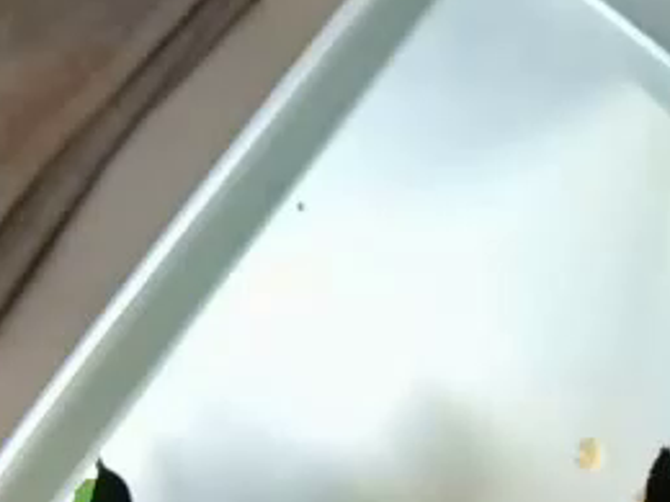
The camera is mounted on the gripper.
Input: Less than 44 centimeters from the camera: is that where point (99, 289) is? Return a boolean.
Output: true
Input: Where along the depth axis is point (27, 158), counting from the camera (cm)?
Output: 24.4 centimeters
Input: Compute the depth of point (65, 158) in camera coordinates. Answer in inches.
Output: 9.6 inches
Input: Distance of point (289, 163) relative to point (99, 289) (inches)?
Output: 2.4 inches
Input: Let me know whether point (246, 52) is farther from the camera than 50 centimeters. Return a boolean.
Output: false
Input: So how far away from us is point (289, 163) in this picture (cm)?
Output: 25.1 centimeters
